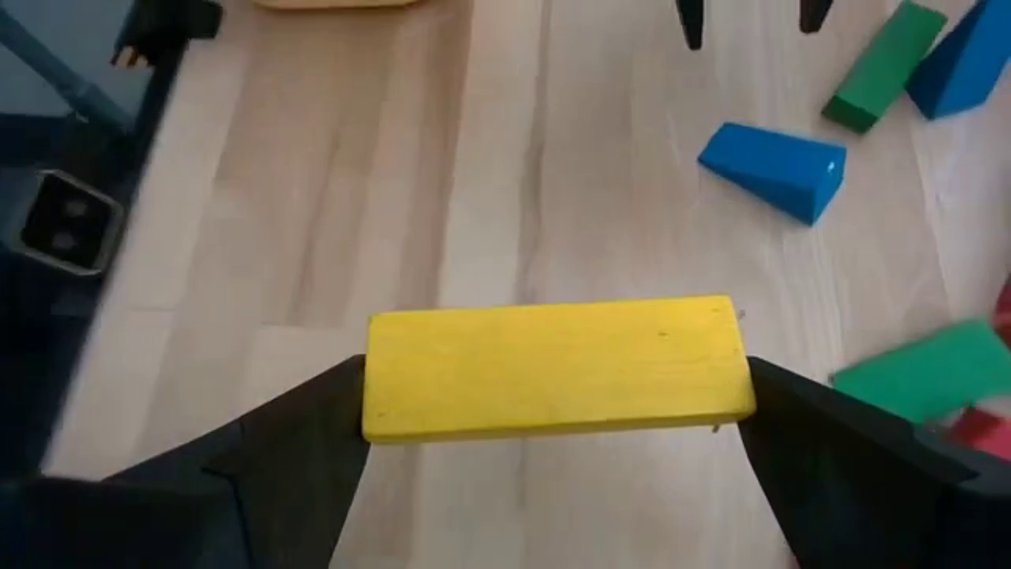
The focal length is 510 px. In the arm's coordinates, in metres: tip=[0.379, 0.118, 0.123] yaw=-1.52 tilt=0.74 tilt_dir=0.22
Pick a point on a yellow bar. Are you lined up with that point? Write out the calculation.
Yellow bar: pixel (629, 364)
Spot straight below the gripper: (557, 373)
Gap right in the picture ≈ 0.015 m
Gap up in the picture ≈ -0.001 m
Picture right, in the arm's axes = (cos(yaw), sin(yaw)) = (cos(-1.52), sin(-1.52)) = (0.051, -0.999)
Picture up, in the arm's axes = (-sin(yaw), cos(yaw)) = (0.999, 0.051)
Move = gap right × picture right + gap up × picture up = 0.015 × (0.051, -0.999) + (-0.001) × (0.999, 0.051) = (0.000, -0.015) m
Target = tip + move = (0.379, 0.118) + (0.000, -0.015) = (0.379, 0.103) m
Length of the move = √(0.000² + (-0.015)²) = 0.015 m
Lined up (within 0.02 m)? 0.015 < 0.02, so yes
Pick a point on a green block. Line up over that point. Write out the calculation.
Green block: pixel (872, 87)
Spot straight below the gripper: (557, 373)
Gap right in the picture ≈ 0.155 m
Gap up in the picture ≈ 0.162 m
Picture right, in the arm's axes = (cos(yaw), sin(yaw)) = (cos(-1.52), sin(-1.52)) = (0.051, -0.999)
Picture up, in the arm's axes = (-sin(yaw), cos(yaw)) = (0.999, 0.051)
Move = gap right × picture right + gap up × picture up = 0.155 × (0.051, -0.999) + 0.162 × (0.999, 0.051) = (0.170, -0.147) m
Target = tip + move = (0.379, 0.118) + (0.170, -0.147) = (0.549, -0.029) m
Length of the move = √(0.170² + (-0.147)²) = 0.225 m
Lined up before moving (within 0.02 m)? 0.225 ≥ 0.02, so no
